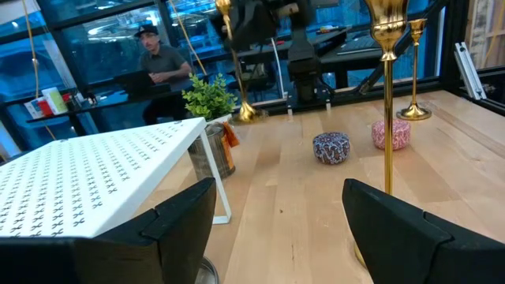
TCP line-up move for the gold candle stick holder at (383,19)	Right 3.4 inches; up 3.1 inches.
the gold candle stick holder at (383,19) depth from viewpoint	7.5 inches.
